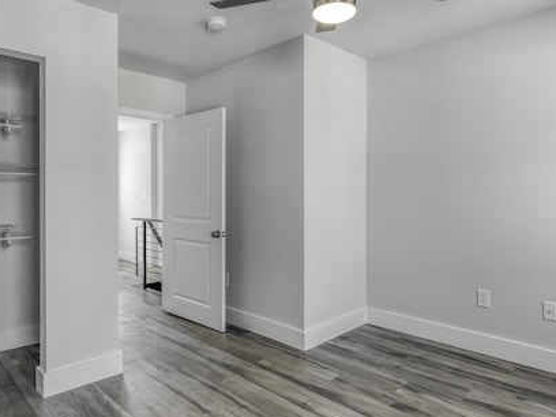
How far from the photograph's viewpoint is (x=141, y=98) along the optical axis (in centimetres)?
405

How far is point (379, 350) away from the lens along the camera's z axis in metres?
3.35

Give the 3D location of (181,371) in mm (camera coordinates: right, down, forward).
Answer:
(-684, 1152, 2887)

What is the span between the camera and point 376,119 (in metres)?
3.90

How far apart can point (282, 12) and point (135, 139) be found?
5163 mm

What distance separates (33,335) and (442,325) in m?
3.42

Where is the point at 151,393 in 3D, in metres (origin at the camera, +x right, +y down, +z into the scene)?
(-0.80, 1.17, 2.57)

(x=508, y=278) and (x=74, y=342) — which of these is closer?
(x=74, y=342)

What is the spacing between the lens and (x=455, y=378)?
2.89 metres

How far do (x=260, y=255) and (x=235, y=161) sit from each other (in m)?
0.93

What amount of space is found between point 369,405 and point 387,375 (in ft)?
1.51

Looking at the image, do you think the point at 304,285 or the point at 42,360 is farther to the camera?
the point at 304,285

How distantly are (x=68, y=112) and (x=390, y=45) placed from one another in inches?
103

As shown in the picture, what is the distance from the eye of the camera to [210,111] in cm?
374

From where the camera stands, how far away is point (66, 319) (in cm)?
259

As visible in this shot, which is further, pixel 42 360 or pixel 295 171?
pixel 295 171

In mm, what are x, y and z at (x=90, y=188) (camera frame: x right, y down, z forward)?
(-1266, -134, 2699)

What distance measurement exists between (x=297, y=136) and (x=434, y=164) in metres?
1.20

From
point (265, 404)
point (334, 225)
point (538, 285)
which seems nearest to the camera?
point (265, 404)

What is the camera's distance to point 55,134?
2.53m

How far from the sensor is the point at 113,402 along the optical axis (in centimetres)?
244

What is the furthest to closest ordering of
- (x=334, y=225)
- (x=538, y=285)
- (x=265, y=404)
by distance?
(x=334, y=225) → (x=538, y=285) → (x=265, y=404)

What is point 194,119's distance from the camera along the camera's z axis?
3889 millimetres
